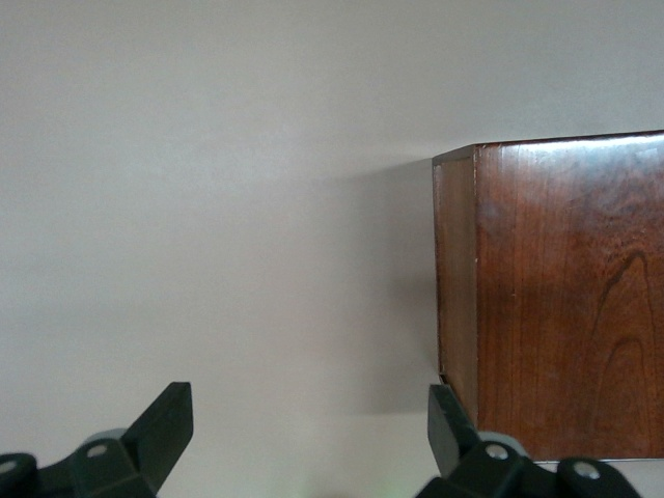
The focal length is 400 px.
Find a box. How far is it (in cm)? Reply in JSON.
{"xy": [560, 301], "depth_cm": 40.4}
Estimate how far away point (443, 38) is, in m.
0.565
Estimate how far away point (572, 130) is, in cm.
57.8
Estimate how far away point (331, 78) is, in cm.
58.1
